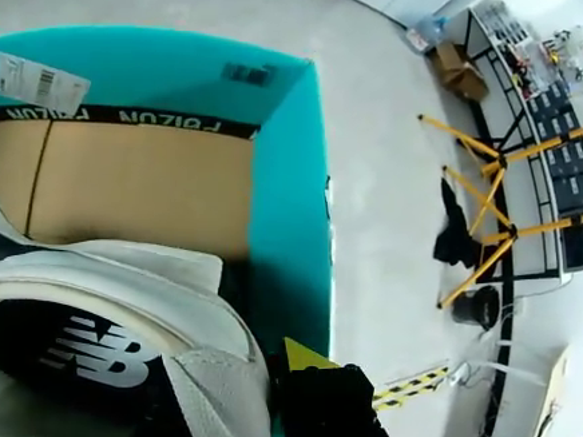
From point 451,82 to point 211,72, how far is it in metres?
2.70

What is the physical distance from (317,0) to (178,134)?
7.186 ft

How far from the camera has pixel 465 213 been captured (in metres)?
1.82

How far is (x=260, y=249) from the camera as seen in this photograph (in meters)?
0.27

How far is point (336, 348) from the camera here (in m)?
1.18

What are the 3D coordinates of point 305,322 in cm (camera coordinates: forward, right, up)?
(18.0, 1.0, -6.9)

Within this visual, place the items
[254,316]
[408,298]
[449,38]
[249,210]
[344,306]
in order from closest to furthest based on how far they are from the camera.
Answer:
[254,316] → [249,210] → [344,306] → [408,298] → [449,38]

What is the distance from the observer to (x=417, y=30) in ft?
6.54

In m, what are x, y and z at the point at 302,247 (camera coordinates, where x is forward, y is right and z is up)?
(0.194, 0.008, -0.020)

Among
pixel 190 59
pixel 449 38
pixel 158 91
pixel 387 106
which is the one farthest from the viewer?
pixel 449 38

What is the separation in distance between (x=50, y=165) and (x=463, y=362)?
7.600ft

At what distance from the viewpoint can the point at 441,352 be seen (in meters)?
1.49

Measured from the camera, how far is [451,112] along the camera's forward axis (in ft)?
6.85

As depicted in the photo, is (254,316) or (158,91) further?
(254,316)

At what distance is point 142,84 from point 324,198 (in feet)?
0.63

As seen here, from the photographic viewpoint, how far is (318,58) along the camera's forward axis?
1.53 meters

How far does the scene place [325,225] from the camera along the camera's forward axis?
17.1 cm

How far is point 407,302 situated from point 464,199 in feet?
3.29

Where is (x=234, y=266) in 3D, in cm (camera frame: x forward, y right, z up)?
(29.0, -5.9, -5.0)

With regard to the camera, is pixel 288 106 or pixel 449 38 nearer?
pixel 288 106

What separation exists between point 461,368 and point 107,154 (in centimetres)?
224.4

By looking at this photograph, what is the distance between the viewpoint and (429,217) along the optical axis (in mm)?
1617

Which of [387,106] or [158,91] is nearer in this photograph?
[158,91]
